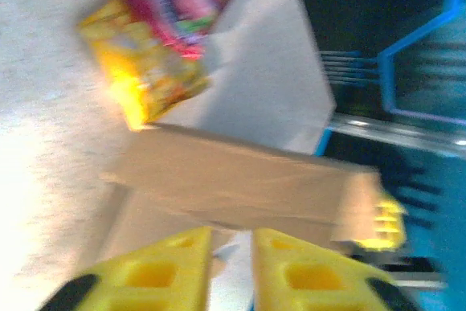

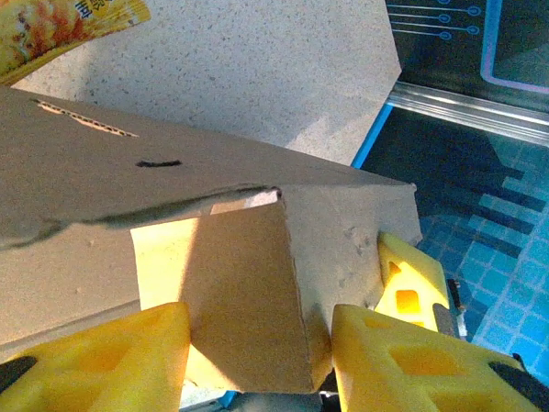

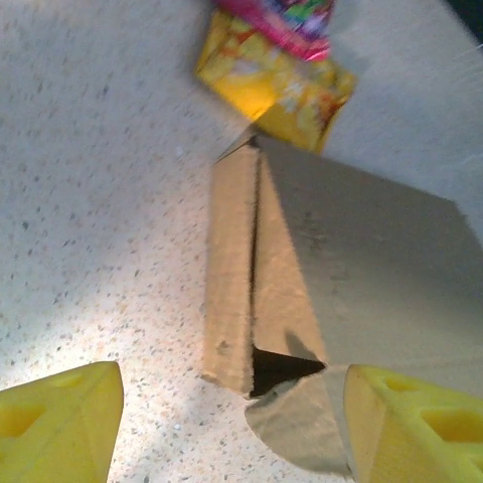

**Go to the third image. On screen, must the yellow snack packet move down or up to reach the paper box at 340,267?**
down

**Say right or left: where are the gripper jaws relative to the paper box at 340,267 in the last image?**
left

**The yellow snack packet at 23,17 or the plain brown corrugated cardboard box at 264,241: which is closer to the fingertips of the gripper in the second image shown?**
plain brown corrugated cardboard box

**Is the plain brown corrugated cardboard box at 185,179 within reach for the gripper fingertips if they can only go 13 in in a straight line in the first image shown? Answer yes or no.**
Yes

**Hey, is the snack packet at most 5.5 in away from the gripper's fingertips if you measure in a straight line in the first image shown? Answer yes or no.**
No

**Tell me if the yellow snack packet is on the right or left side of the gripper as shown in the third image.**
right

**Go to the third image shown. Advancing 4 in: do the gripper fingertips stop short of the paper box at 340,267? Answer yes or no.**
Yes

